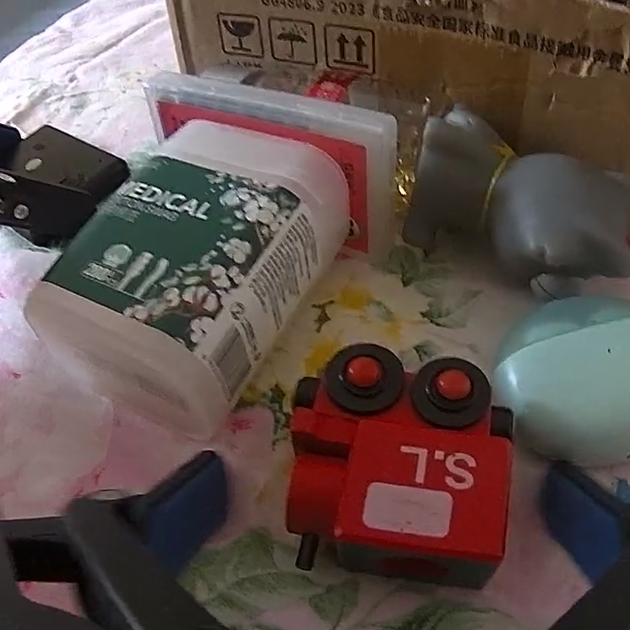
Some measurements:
Planning a pinch grasp on the red toy car at (x=401, y=471): how wide is it? Answer in a sentence.
Side to side, the width of the red toy car at (x=401, y=471) is about 5 cm.
Depth of the red toy car at (x=401, y=471) from the viewer? Answer in a sentence.
The scene depth at the red toy car at (x=401, y=471) is 13 cm.
